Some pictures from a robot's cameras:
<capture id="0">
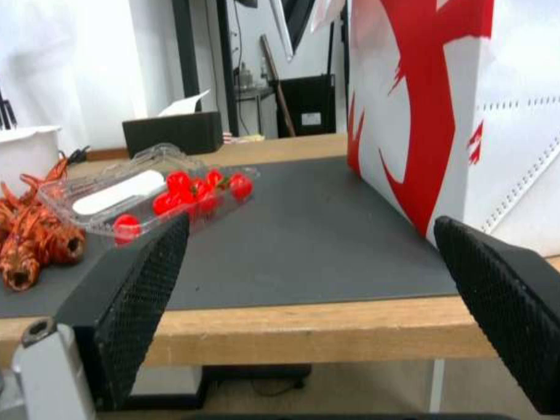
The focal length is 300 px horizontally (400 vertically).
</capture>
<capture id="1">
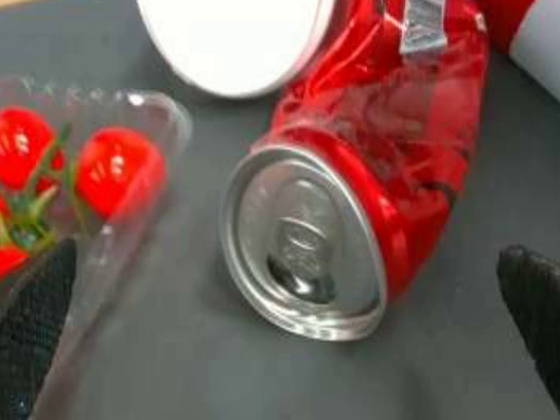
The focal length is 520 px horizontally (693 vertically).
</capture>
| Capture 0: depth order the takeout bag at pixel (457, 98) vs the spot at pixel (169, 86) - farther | the spot at pixel (169, 86) |
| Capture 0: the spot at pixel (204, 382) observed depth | 115.4 cm |
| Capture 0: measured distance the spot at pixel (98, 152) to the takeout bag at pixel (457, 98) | 92.0 cm |
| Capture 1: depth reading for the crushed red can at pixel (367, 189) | 13.6 cm |
